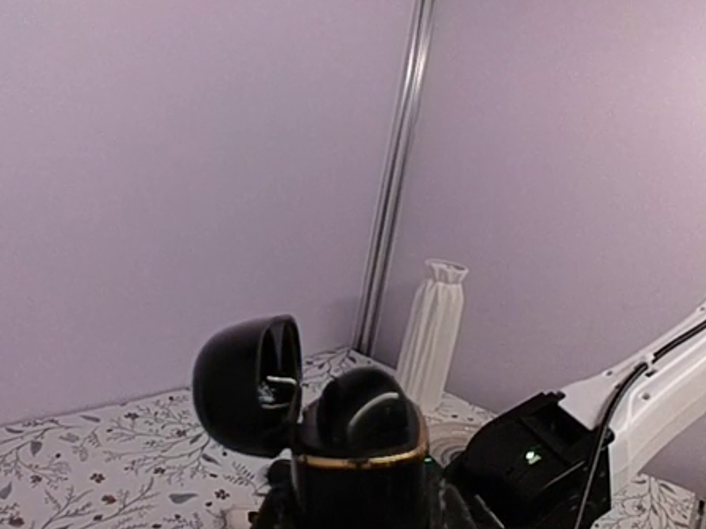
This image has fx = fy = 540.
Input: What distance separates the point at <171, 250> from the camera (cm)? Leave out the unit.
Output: 70.8
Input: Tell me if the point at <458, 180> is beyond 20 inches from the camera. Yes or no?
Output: yes
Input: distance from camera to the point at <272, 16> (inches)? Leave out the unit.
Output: 28.4
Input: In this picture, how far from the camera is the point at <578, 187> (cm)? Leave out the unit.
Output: 81.0
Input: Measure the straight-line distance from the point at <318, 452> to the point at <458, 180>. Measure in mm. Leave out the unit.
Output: 920
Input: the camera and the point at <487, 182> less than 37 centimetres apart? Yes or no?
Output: no
